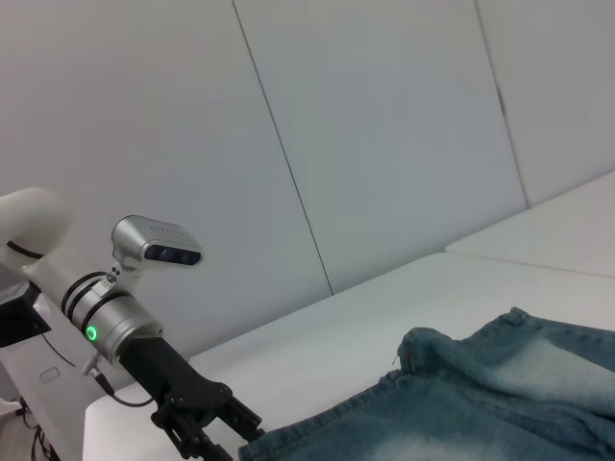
(1) From the camera's point of view, which is nearer: the spot at pixel column 266, row 352 or the spot at pixel column 224, row 295?
Solution: The spot at pixel column 266, row 352.
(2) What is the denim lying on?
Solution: A white surface
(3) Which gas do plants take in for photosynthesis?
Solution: Carbon dioxide
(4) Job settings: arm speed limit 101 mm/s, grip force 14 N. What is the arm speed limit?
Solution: The arm speed limit is 101 mm/s.
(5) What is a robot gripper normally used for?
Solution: It is used to grasp, hold and move objects.
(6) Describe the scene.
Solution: A white and silver robot arm with a black gripper reaches in from the left toward a piece of blue denim on a white surface. A small silver camera is mounted on the arm, and a green light glows near its wrist. Plain pale panels stand in the background.
(7) Which one is closer up, the green light at column 92, row 334 or the spot at pixel column 470, row 67?
Solution: The green light at column 92, row 334.
